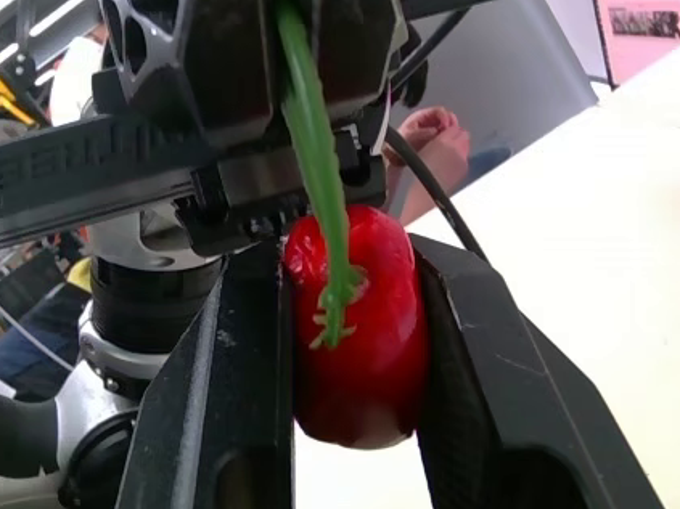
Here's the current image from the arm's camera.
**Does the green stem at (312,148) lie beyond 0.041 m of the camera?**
yep

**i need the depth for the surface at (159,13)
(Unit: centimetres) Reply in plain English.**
The camera is separated from the surface at (159,13) by 6.5 cm.

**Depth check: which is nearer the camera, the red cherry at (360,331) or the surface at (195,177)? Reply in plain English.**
Of the red cherry at (360,331) and the surface at (195,177), the lower depth value goes to the red cherry at (360,331).

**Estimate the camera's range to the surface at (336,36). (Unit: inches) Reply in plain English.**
Along the camera's viewing axis, the surface at (336,36) is 2.4 in out.

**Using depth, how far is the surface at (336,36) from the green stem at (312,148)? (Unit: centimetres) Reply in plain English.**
The estimated distance from the green stem at (312,148) to the surface at (336,36) is 1.2 cm.

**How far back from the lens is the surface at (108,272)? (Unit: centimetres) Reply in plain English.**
The surface at (108,272) appears at a camera distance of 25.1 cm.

